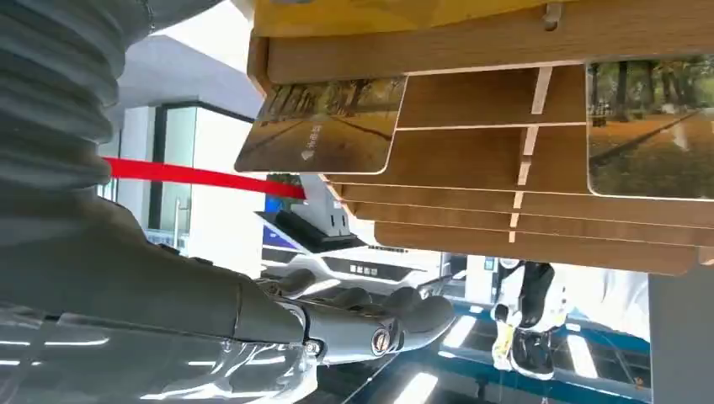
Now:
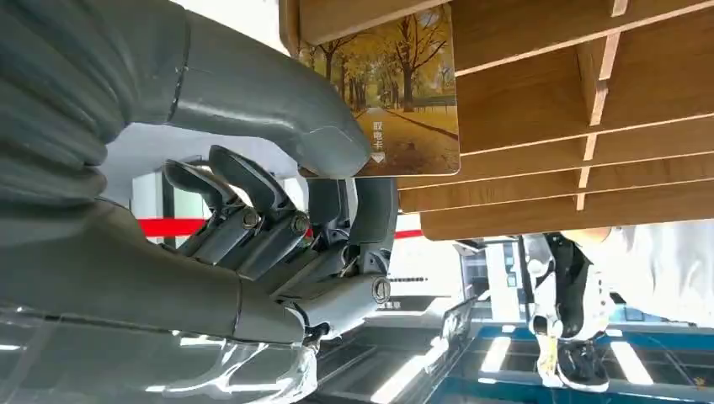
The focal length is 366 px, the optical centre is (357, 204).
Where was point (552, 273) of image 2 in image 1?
[522, 267]
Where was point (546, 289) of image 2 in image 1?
[513, 280]
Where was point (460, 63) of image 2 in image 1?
[404, 120]
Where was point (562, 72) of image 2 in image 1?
[506, 130]
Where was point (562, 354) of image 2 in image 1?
[517, 342]
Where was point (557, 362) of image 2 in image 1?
[511, 348]
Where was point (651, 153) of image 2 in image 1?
[569, 213]
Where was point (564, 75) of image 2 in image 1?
[507, 132]
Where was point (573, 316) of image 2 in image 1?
[534, 308]
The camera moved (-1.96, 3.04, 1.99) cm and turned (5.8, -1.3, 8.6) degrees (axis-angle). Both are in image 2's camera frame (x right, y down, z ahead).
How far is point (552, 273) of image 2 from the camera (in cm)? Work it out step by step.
In image 1: (522, 267)
Lens distortion: small
With the camera's turn undone = (522, 267) rotated by (-5.8, 1.3, -8.6) degrees = (546, 280)
Disparity in y = 280 - 273 = 7 px, too small to triangulate
Depth by eye ≈ 171.5 cm
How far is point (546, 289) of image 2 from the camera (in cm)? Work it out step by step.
In image 1: (513, 280)
Lens distortion: small
With the camera's turn undone = (513, 280) rotated by (-5.8, 1.3, -8.6) degrees = (540, 295)
Disparity in x = 540 - 546 = -6 px, too small to triangulate
Depth by eye ≈ 170.5 cm
